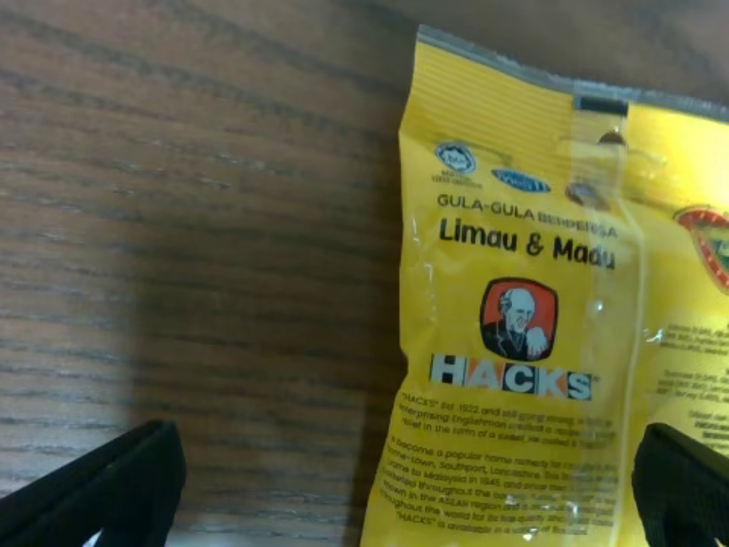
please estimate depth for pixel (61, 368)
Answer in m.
0.11 m
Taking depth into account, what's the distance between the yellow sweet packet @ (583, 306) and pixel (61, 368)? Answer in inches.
5 in
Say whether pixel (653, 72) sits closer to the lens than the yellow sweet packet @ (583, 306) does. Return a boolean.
false
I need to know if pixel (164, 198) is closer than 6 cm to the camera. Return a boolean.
false
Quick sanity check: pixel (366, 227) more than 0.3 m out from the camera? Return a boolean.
false
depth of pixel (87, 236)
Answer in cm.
12 cm
